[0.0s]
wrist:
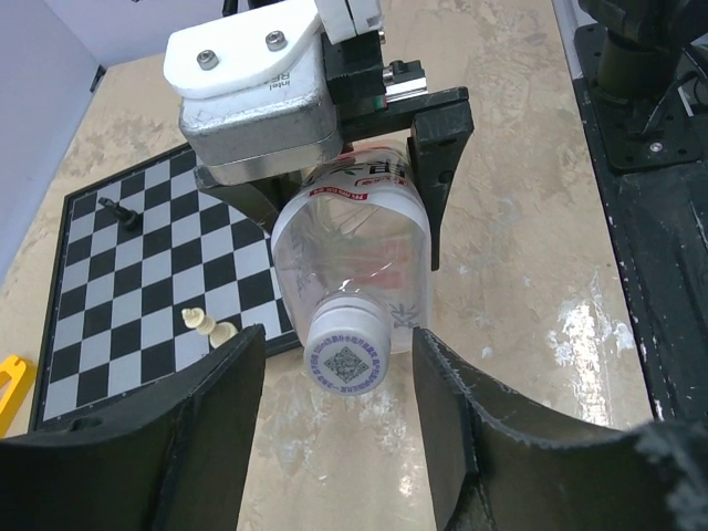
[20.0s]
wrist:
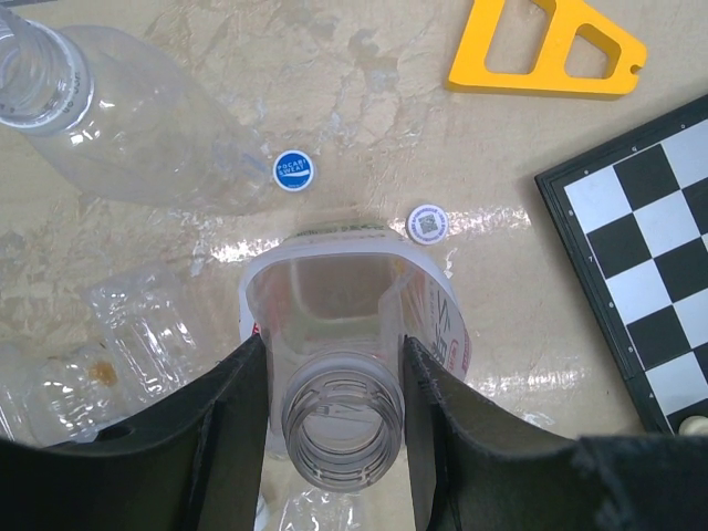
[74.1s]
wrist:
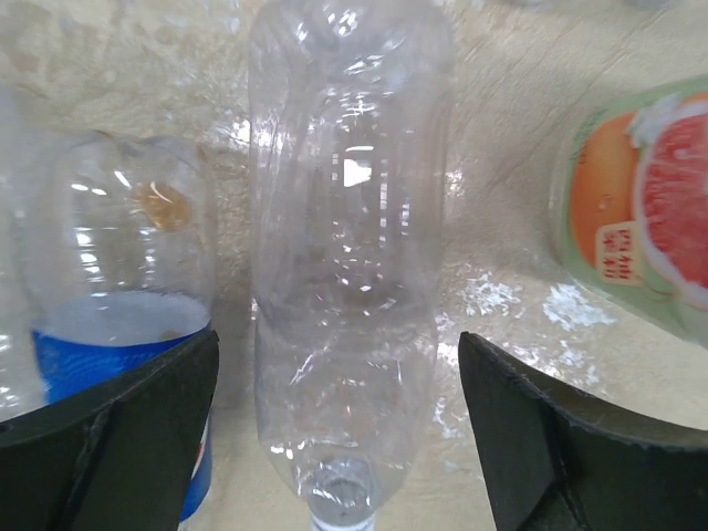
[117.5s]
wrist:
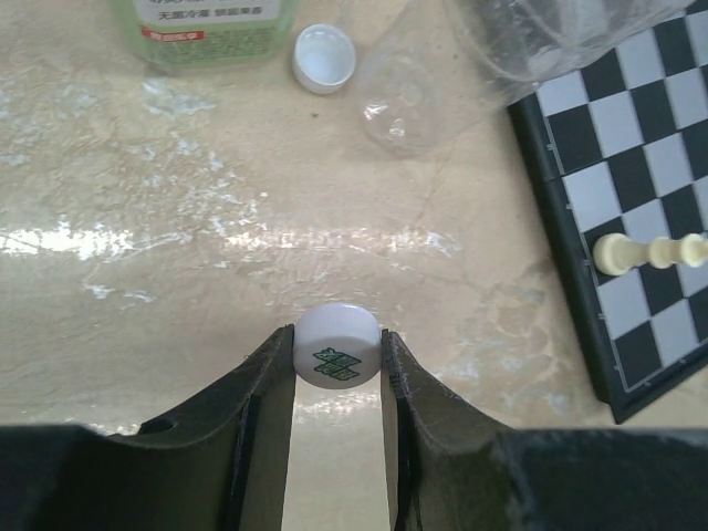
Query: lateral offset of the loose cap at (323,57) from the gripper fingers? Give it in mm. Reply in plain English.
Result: It's 10 millimetres to the left.
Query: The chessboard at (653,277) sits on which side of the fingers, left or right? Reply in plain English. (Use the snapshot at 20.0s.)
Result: Right, I think.
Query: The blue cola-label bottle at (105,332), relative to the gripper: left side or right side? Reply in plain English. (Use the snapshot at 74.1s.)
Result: Left for the blue cola-label bottle at (105,332).
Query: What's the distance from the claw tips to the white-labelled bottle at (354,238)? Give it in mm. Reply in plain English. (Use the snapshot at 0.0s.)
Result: Approximately 51 millimetres.
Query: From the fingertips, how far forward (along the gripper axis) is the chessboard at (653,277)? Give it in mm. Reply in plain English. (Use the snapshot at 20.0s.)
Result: That'd be 111 millimetres.
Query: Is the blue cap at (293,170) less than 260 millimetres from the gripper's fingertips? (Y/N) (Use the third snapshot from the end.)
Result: Y
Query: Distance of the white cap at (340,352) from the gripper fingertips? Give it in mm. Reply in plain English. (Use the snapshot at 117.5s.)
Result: My estimate: 15 millimetres.
